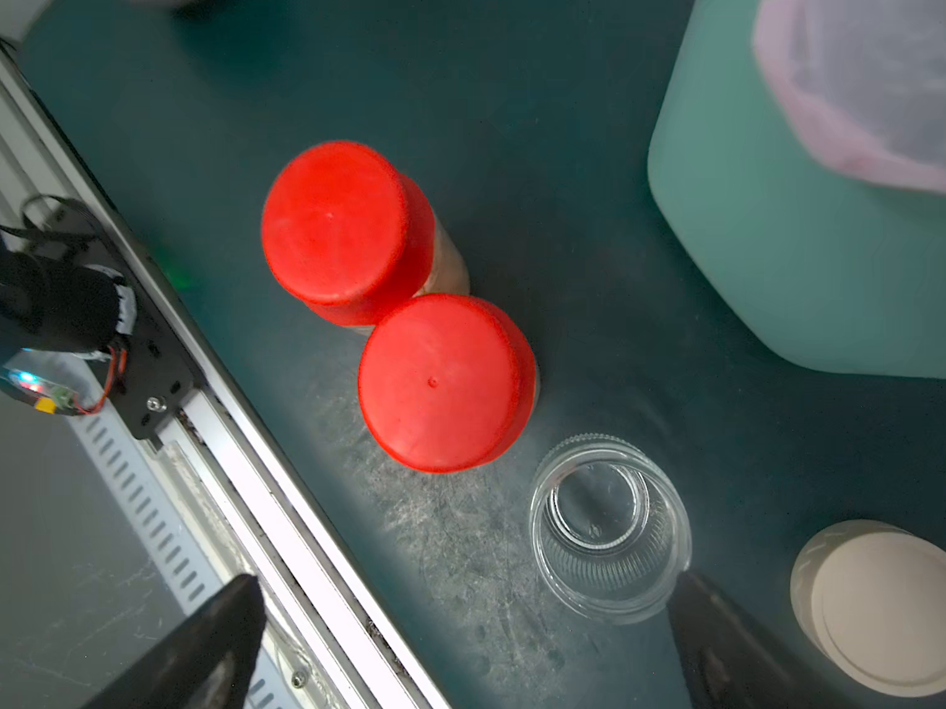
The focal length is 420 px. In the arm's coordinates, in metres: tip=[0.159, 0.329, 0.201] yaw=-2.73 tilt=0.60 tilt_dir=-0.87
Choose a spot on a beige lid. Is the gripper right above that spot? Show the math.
Beige lid: at (895, 599)
Going straight down, the gripper lands at: (520, 474)
Offset right in the picture ~ 0.199 m
Offset up in the picture ~ -0.053 m
Picture right, in the arm's axes = (cos(yaw), sin(yaw)) = (cos(-2.73), sin(-2.73)) = (-0.916, -0.400)
Picture up, in the arm's axes = (-sin(yaw), cos(yaw)) = (0.400, -0.916)
Move = offset right * picture right + offset up * picture up = 0.199 * (-0.916, -0.400) + (-0.053) * (0.400, -0.916) = (-0.203, -0.031) m
Target = tip + move = (0.159, 0.329) + (-0.203, -0.031) = (-0.044, 0.298) m
Length of the move = sqrt((-0.203)**2 + (-0.031)**2) = 0.205 m
Lined up (within 0.02 m)? 0.205 >= 0.02, so no
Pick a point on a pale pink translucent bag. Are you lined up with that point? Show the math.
Pale pink translucent bag: at (903, 83)
Going straight down, the gripper lands at: (520, 474)
Offset right in the picture ~ 0.086 m
Offset up in the picture ~ 0.098 m
Picture right, in the arm's axes = (cos(yaw), sin(yaw)) = (cos(-2.73), sin(-2.73)) = (-0.916, -0.400)
Picture up, in the arm's axes = (-sin(yaw), cos(yaw)) = (0.400, -0.916)
Move = offset right * picture right + offset up * picture up = 0.086 * (-0.916, -0.400) + 0.098 * (0.400, -0.916) = (-0.040, -0.124) m
Target = tip + move = (0.159, 0.329) + (-0.040, -0.124) = (0.119, 0.205) m
Length of the move = sqrt((-0.040)**2 + (-0.124)**2) = 0.130 m
Lined up (within 0.02 m)? 0.130 >= 0.02, so no
